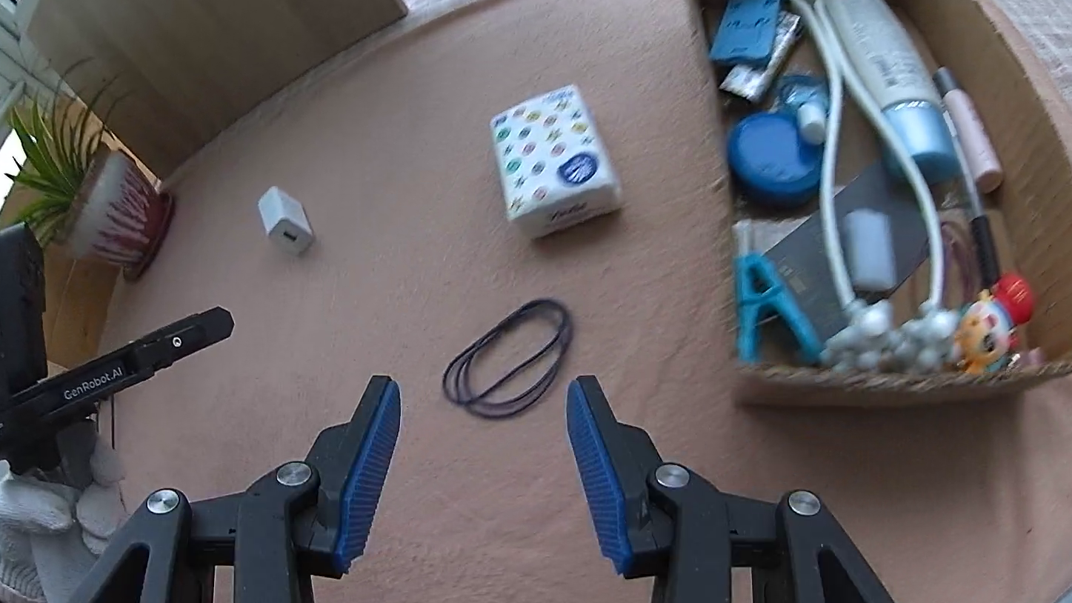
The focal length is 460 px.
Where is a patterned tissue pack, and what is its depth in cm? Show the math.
Pixel: (554, 161)
Opposite edges: (498, 180), (603, 144)
Size in the image = sqrt((603 - 498)**2 + (180 - 144)**2) = 111 px
Real size ~ 5.5 cm
Depth = focal length * real size / size in the image = 460 * 5.5 / 111 = 22.8 cm
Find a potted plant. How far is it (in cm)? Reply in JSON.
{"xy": [110, 201], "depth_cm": 42.0}
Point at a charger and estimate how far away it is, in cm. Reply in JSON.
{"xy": [285, 223], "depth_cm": 30.6}
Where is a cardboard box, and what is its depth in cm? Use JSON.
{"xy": [706, 67], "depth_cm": 15.6}
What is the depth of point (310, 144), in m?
0.40
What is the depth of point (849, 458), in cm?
12.0
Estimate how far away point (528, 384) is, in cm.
20.0
